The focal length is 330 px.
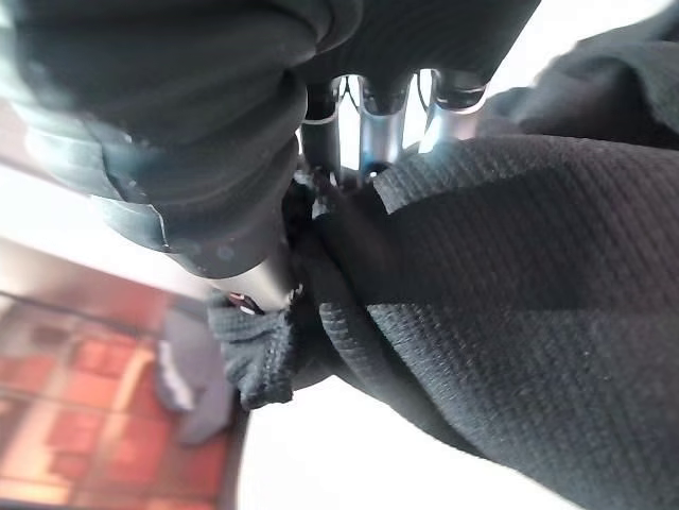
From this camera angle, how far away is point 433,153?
0.079 metres

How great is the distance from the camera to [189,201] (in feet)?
0.186

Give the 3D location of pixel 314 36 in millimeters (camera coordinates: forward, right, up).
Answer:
(50, -2, 34)

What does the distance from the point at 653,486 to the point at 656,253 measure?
47mm

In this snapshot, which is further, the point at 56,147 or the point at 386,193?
the point at 386,193

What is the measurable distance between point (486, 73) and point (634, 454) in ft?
0.279

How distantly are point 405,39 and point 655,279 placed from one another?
0.068 m

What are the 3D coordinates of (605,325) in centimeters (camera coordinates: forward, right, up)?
(6.8, 5.6, -1.1)

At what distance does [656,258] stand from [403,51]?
0.212 feet

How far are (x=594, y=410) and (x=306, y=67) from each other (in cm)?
9.4

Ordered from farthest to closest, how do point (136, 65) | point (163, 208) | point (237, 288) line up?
1. point (237, 288)
2. point (163, 208)
3. point (136, 65)

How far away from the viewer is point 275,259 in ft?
0.252

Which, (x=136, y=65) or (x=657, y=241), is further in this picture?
(x=657, y=241)

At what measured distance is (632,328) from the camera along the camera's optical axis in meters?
0.068

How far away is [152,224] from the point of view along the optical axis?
0.201ft

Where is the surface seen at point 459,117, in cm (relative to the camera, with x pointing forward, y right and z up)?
(9.1, 3.6, 4.0)

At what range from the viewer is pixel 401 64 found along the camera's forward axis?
75mm

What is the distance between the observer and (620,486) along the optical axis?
0.070 meters

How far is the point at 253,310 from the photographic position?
9.3cm

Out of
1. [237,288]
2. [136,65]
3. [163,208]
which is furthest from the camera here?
[237,288]

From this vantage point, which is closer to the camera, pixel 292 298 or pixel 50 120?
pixel 50 120

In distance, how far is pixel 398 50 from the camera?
0.071m
